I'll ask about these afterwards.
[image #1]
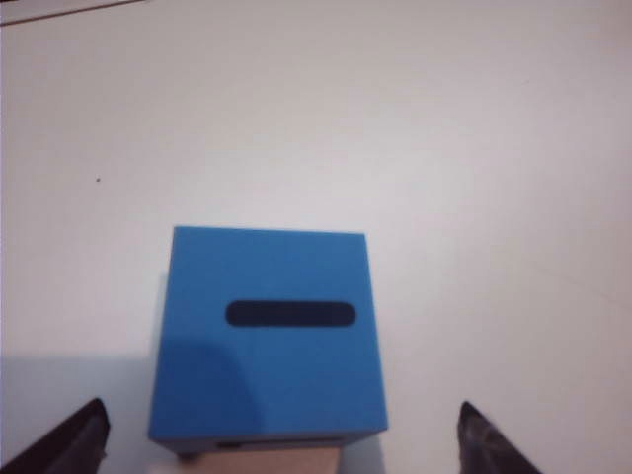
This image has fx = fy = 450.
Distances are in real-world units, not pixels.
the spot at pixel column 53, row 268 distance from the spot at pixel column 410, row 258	5.1 inches
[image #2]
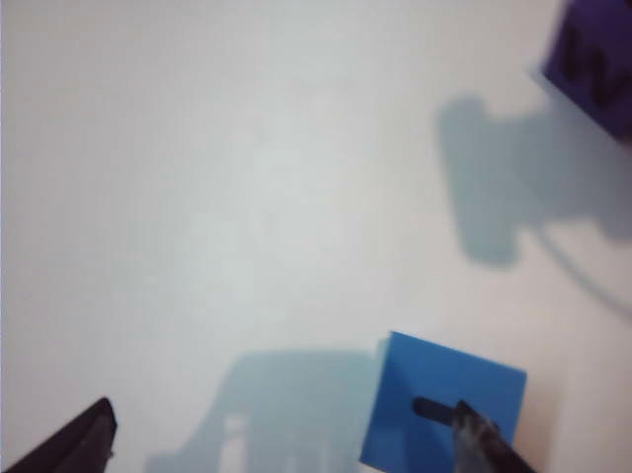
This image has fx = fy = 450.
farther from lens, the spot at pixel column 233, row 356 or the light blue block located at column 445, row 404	the spot at pixel column 233, row 356
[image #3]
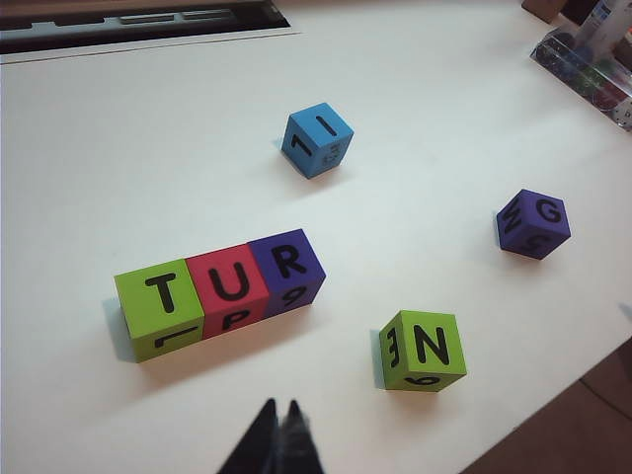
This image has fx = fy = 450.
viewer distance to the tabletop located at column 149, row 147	18.1 inches
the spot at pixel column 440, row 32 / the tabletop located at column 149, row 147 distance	20.7 inches
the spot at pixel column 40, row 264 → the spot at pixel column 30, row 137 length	5.6 inches
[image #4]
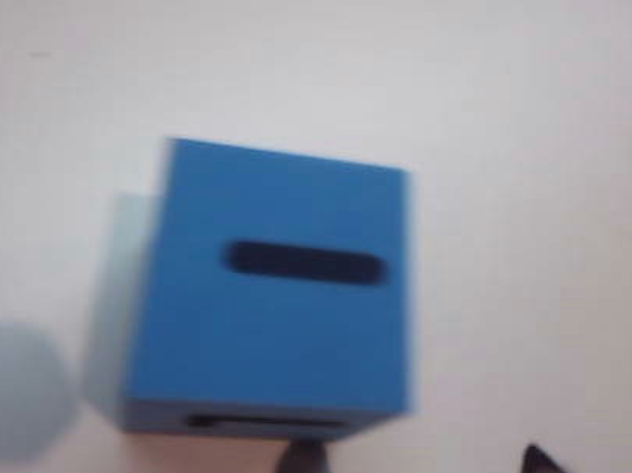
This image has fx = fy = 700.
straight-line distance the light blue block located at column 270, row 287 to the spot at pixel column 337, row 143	3.3 inches
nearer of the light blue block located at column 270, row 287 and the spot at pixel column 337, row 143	the light blue block located at column 270, row 287
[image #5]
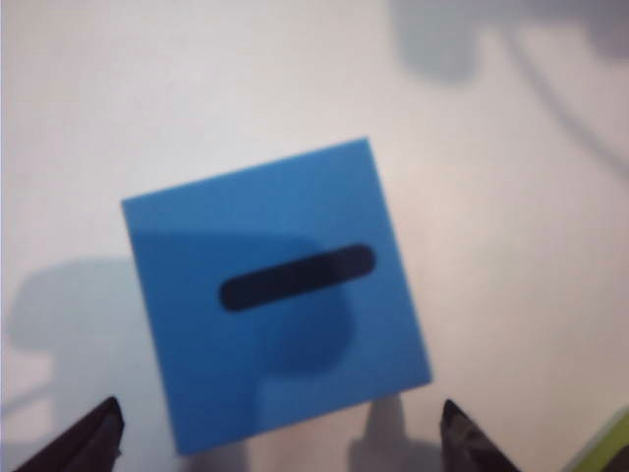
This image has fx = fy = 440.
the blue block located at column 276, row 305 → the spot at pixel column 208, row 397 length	0.8 inches
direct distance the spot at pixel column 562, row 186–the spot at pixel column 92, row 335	6.0 inches
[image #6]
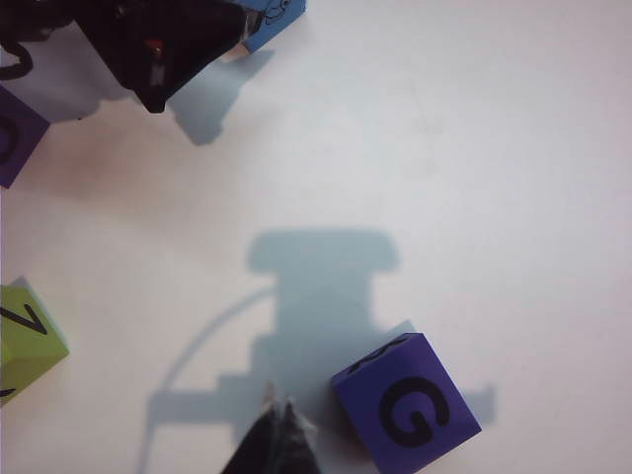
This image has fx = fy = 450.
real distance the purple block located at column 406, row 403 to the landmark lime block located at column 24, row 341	7.8 inches
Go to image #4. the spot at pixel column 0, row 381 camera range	6.3 inches
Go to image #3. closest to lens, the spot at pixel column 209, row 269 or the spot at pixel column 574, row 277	the spot at pixel column 209, row 269
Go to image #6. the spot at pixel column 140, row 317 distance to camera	10.6 inches
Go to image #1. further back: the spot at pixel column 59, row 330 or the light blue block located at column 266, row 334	the spot at pixel column 59, row 330
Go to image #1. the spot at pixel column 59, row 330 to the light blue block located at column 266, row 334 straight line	3.3 inches
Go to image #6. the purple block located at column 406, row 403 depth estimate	8.3 inches
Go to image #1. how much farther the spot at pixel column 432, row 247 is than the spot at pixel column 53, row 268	1.2 inches
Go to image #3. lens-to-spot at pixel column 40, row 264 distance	14.4 inches
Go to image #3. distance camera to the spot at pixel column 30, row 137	16.9 inches
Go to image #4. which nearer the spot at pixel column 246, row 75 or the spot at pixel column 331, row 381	the spot at pixel column 331, row 381
